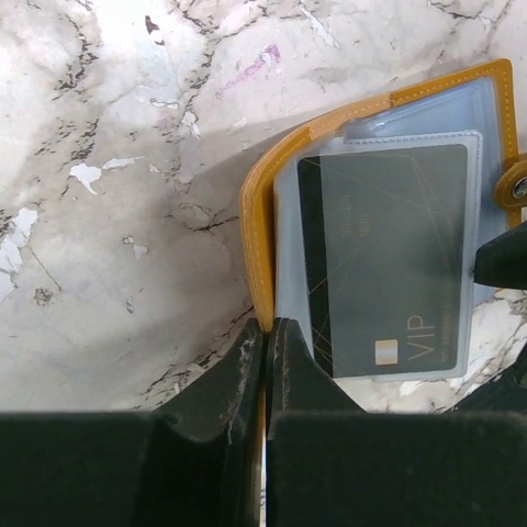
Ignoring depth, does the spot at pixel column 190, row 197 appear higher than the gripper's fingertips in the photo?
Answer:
Yes.
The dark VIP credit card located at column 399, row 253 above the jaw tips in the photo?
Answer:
Yes.
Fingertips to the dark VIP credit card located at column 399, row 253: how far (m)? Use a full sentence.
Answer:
The Euclidean distance from the gripper fingertips to the dark VIP credit card located at column 399, row 253 is 0.049 m.
